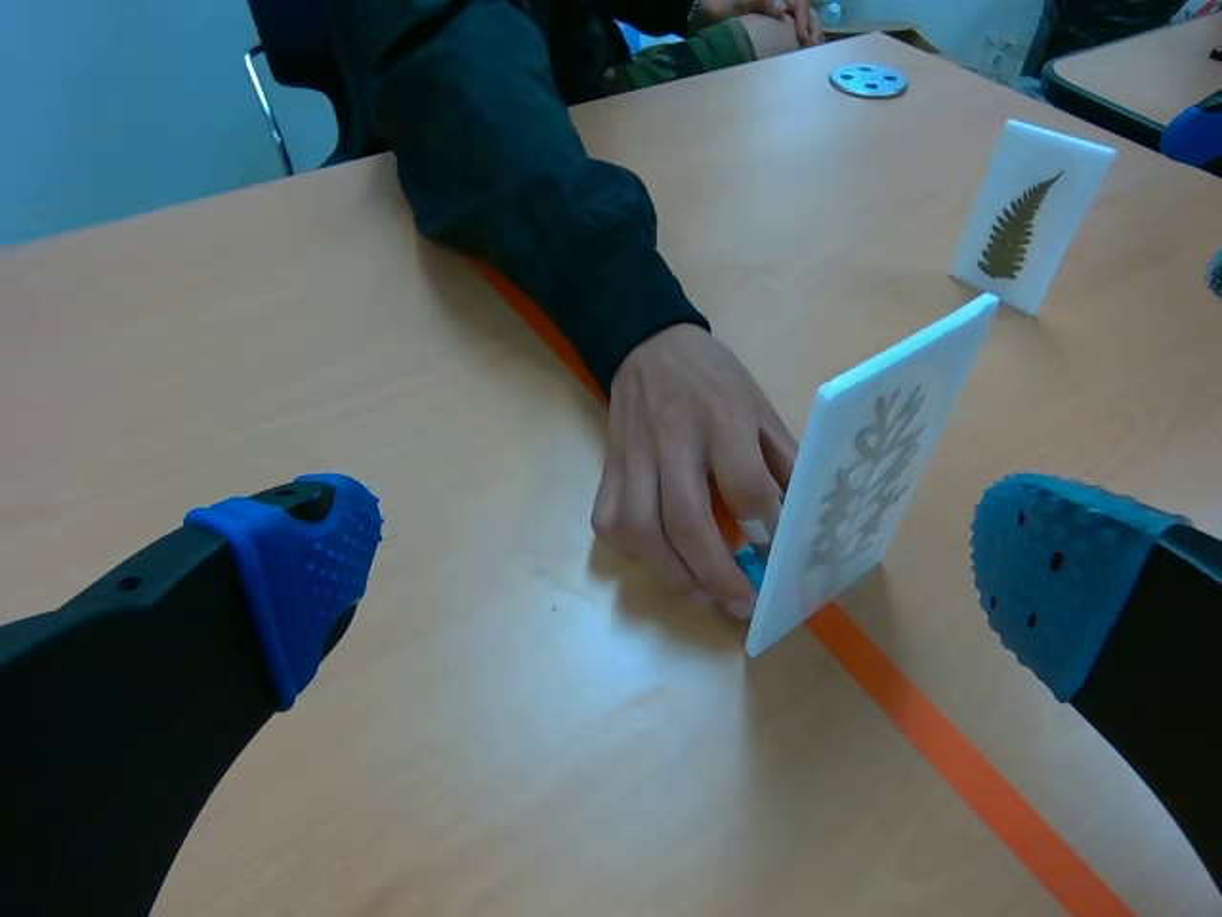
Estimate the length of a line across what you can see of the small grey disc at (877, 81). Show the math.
True size ≈ 7.1 cm
Opposite edges: (829, 81), (905, 81)
Apparent size = 905 - 829 = 76 px
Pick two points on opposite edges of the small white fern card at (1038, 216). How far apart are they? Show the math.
True size ≈ 6.1 cm
Opposite edges: (981, 192), (1074, 232)
Apparent size = sqrt((1074 - 981)^2 + (232 - 192)^2) = 101 px
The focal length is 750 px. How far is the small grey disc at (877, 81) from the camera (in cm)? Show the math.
Depth = focal length * true size / apparent size = 750 * 7.1 / 76 = 70.1 cm
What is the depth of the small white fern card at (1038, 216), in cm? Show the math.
Depth = focal length * true size / apparent size = 750 * 6.1 / 101 = 45.3 cm
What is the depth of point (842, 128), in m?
0.63
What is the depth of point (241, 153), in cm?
98.2
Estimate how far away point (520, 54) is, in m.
0.47
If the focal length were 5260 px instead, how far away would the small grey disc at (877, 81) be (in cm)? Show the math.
Depth = focal length * true size / apparent size = 5260 * 7.1 / 76 = 491.4 cm
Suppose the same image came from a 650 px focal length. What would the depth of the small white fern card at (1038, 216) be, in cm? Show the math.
Depth = focal length * true size / apparent size = 650 * 6.1 / 101 = 39.3 cm
